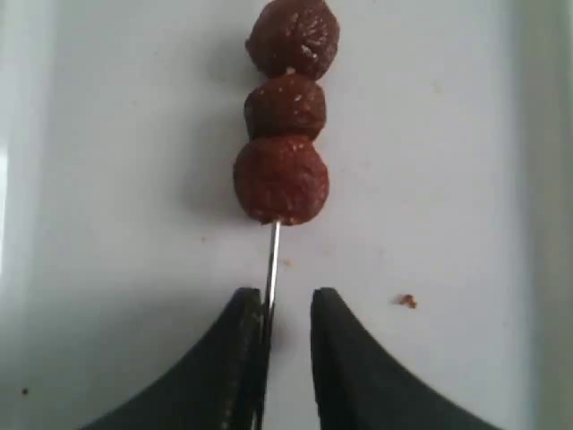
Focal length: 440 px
**How far from the camera would you say the white tray at 466,179 is? (in metres) Leave out the unit.**
0.142

**How far from the camera would you say the spot at pixel 46,159 is? (in metres) Leave out the unit.**
0.160

**How far from the camera would you say the spot at pixel 54,340 is? (in metres) Leave out the unit.**
0.149

**How far from the camera would you say the spot at pixel 291,299 is? (in metres) Leave out the unit.**
0.141

**How far from the camera would you say the spot at pixel 211,186 is? (in metres) Leave out the unit.**
0.151

